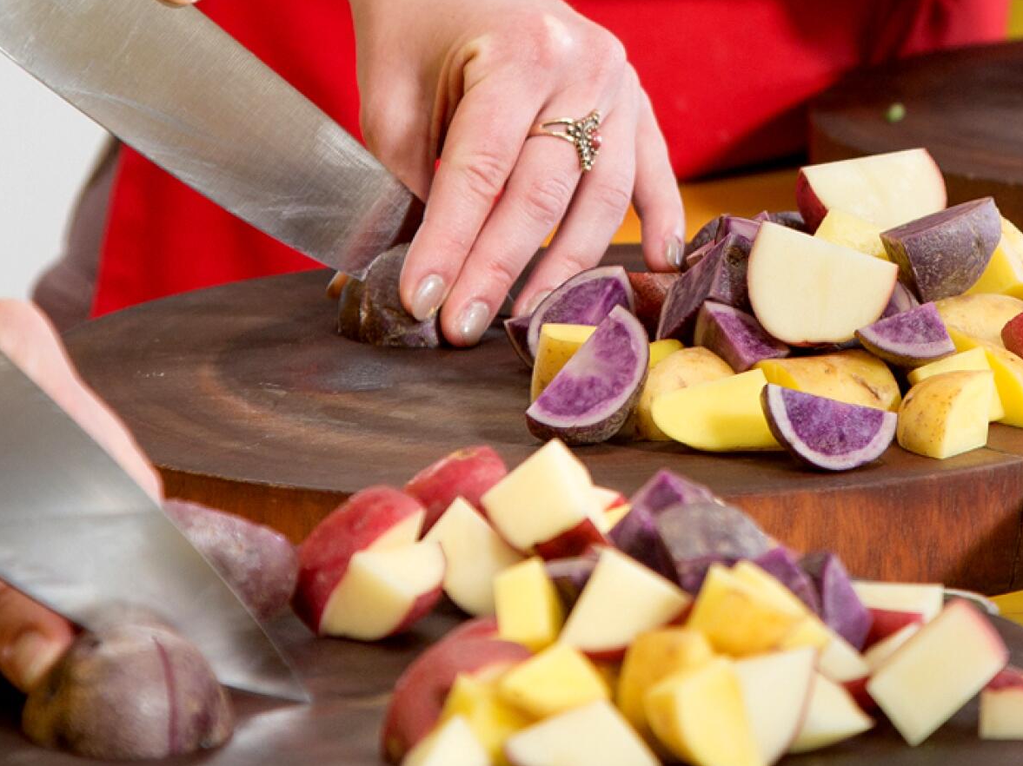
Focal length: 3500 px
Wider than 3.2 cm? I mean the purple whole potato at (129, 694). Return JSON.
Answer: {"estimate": true}
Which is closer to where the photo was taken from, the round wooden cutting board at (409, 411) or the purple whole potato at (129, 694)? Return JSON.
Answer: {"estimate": "purple whole potato"}
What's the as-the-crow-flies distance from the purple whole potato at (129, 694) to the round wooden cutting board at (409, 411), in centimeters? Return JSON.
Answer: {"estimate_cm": 28.2}
